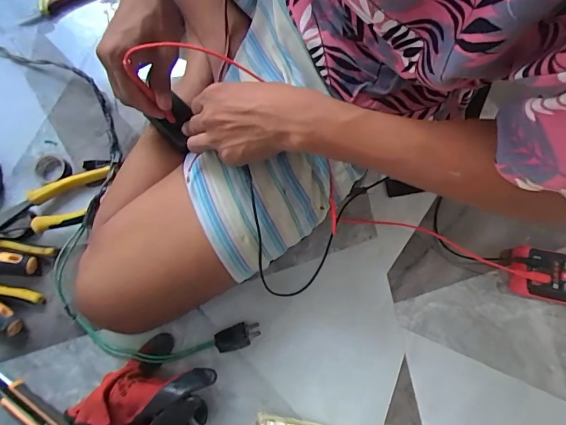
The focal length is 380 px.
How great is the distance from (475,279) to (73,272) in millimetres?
520

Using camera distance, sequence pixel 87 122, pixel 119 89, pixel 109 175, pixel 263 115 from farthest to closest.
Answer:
pixel 87 122, pixel 109 175, pixel 119 89, pixel 263 115

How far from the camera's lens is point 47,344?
471 mm

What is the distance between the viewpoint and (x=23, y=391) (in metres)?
0.450

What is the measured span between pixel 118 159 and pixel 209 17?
0.736ft

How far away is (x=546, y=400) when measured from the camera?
461 mm

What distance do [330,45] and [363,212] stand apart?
0.228 metres

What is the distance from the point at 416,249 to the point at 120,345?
0.400 metres

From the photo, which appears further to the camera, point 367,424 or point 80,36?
point 80,36

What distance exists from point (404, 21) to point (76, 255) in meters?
0.462

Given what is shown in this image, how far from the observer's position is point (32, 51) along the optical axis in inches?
23.29

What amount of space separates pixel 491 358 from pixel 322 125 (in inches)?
14.60

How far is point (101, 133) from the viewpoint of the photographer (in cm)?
55.0

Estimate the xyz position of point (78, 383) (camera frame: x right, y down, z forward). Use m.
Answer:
(-0.252, 0.211, 0.464)

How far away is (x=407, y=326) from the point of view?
18.95 inches

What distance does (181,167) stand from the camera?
0.411m

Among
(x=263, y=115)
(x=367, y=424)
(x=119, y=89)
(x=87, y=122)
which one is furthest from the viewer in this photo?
(x=87, y=122)

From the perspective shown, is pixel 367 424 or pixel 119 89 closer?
pixel 119 89

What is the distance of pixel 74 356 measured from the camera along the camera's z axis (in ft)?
1.542

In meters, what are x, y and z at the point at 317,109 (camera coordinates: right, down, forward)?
(0.028, -0.085, 0.315)

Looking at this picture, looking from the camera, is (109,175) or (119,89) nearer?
(119,89)

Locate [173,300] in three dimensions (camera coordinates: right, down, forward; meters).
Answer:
(-0.112, 0.089, 0.386)

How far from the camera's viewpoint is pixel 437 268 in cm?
50.2
